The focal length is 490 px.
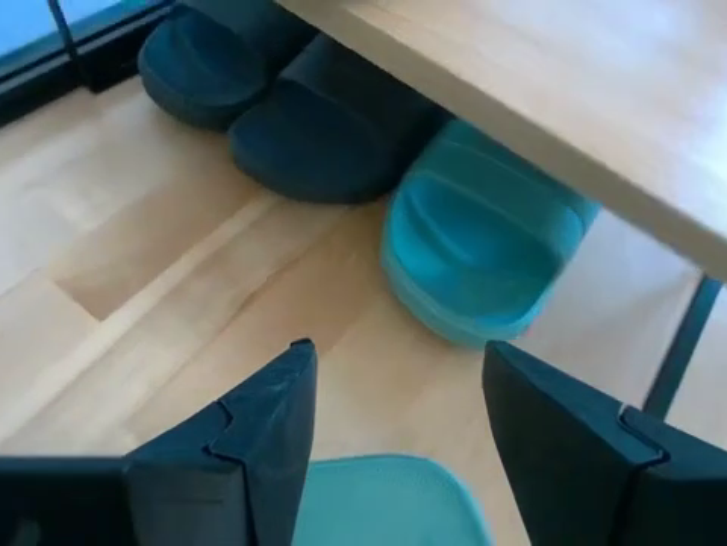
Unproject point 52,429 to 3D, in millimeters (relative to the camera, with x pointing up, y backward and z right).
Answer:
(-67, -201, -132)

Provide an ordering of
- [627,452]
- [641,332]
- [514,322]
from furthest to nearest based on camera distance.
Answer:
[641,332], [514,322], [627,452]

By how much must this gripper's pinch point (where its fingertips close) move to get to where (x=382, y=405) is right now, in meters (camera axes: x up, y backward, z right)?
(-0.043, -0.125, 0.003)

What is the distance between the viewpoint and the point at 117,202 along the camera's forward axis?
0.882 feet

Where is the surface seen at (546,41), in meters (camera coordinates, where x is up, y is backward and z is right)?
(0.074, -0.159, 0.058)

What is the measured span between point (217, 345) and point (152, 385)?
0.034 meters

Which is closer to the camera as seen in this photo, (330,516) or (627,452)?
(627,452)

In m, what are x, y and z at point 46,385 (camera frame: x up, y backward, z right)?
(-0.050, -0.210, -0.141)

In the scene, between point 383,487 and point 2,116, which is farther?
point 2,116

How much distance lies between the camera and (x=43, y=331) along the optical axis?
22.3 centimetres

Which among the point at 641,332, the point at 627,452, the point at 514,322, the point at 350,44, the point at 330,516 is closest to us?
the point at 627,452

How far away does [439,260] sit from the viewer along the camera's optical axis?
0.261m

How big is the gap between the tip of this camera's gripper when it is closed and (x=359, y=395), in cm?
13.1

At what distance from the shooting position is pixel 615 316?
28.7 centimetres

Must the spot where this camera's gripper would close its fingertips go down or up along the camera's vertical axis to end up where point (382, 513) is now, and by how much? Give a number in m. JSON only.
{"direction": "down", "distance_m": 0.082}

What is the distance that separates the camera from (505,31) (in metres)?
0.158

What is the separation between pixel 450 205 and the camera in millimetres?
271

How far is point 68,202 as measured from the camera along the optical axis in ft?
0.863

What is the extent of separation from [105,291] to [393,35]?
18.5cm

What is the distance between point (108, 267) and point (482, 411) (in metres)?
0.220

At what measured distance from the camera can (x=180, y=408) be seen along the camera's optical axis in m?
0.216

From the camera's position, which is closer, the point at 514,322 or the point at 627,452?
the point at 627,452

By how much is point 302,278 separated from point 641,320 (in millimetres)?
198

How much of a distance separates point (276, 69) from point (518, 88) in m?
0.205

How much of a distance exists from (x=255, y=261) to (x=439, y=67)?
157mm

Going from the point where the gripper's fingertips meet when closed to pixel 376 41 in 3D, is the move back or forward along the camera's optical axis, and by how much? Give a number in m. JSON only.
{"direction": "forward", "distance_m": 0.040}

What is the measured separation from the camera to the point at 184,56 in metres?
0.295
